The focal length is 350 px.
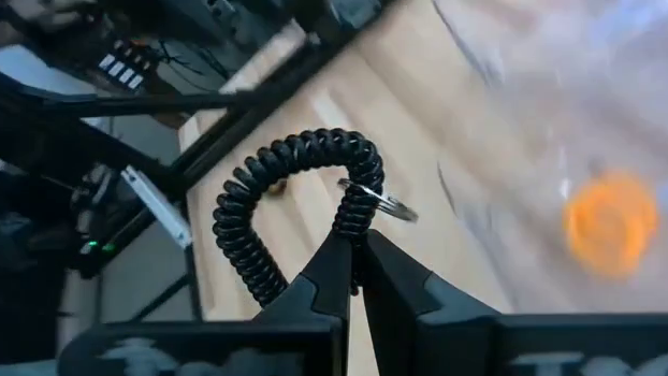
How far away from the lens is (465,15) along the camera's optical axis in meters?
0.440

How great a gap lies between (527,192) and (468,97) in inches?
5.14

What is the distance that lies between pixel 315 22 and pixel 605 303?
0.472 meters

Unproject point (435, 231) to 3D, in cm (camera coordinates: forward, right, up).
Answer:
(34.1, 9.8, -4.2)

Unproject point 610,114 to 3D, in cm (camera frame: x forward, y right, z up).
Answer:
(30.1, 23.8, 6.3)

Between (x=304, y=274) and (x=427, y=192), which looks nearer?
(x=304, y=274)

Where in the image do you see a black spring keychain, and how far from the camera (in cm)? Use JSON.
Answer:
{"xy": [292, 168], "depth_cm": 8.9}

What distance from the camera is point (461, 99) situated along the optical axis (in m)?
0.391

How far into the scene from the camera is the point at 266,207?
1.587 ft

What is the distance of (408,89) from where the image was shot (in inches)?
17.25

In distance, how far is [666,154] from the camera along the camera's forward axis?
0.883ft

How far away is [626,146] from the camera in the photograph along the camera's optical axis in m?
0.285

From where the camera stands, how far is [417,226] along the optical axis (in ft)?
1.161

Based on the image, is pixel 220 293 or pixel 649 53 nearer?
pixel 649 53

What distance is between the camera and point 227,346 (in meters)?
0.035

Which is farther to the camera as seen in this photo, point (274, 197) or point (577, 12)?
point (274, 197)

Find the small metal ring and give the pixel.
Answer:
(378, 203)

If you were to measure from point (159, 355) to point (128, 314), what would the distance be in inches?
94.66

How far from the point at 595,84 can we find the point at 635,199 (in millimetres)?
120
